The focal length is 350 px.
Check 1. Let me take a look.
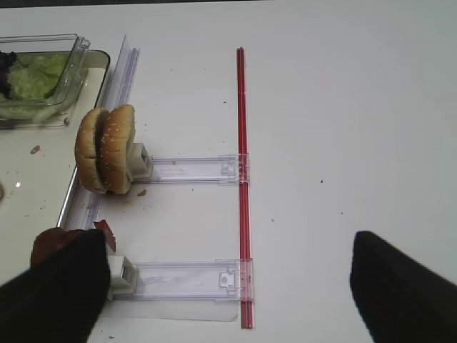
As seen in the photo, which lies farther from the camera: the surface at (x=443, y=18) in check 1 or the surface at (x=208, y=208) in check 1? the surface at (x=443, y=18) in check 1
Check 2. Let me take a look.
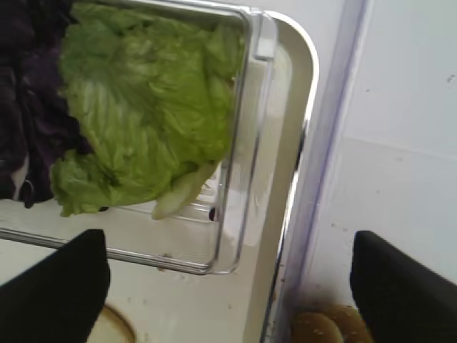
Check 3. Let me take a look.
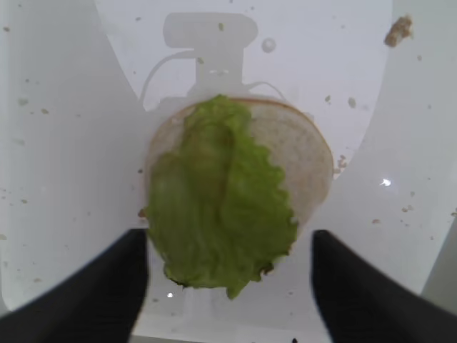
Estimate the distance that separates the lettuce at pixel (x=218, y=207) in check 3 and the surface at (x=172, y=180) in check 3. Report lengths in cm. about 2.2cm
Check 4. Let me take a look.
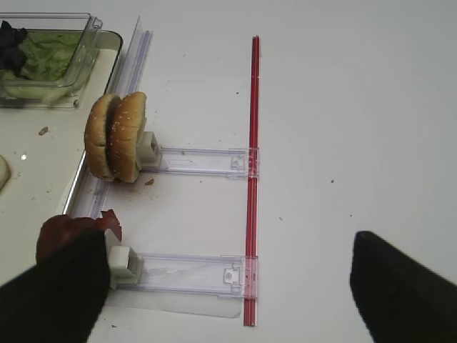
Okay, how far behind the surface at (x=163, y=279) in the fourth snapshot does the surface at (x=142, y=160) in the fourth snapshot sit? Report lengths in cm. about 5.2cm
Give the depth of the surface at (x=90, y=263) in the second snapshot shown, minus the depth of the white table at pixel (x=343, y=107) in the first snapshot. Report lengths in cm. -35.6cm
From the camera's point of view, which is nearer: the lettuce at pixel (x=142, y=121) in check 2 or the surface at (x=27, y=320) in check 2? the surface at (x=27, y=320) in check 2
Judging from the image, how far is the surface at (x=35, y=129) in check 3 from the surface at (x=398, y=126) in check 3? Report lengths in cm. about 17.1cm
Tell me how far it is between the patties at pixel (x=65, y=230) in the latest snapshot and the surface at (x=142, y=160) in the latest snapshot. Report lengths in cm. about 11.4cm
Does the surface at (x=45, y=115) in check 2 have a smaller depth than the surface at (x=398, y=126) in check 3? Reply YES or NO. NO
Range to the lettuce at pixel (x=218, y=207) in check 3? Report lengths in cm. about 12.7cm
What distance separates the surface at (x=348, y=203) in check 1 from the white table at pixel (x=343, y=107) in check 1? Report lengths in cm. about 14.6cm
